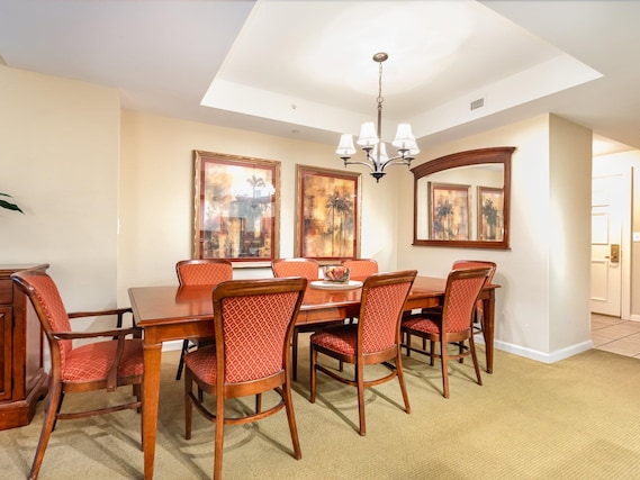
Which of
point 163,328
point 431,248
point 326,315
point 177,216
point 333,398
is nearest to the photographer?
point 163,328

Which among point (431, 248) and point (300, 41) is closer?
point (300, 41)

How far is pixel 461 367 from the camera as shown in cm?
324

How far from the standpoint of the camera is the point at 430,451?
1926 mm

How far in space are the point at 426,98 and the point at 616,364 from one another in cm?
321

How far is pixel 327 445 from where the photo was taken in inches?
76.6

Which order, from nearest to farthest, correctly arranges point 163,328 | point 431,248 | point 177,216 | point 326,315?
point 163,328 < point 326,315 < point 177,216 < point 431,248

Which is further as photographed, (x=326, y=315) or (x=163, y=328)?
(x=326, y=315)

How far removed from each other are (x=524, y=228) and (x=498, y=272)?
0.54 m

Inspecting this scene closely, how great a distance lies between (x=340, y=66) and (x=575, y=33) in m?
1.65

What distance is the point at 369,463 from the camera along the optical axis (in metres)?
1.80

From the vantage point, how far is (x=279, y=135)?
13.5ft

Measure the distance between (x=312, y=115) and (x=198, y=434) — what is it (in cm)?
319

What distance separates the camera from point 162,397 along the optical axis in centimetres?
248

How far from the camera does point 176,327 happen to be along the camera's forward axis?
166cm

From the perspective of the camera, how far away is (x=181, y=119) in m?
3.59

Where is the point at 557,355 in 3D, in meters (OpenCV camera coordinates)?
(2.34, 1.15, 3.52)

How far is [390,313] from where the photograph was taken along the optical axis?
222 cm

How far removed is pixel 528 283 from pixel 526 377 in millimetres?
991

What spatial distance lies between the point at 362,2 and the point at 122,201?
273cm

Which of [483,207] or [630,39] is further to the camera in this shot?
[483,207]

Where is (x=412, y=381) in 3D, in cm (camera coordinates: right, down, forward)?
(75, 116, 287)

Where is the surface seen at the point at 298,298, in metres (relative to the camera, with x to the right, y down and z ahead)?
(-0.11, 0.29, 1.73)
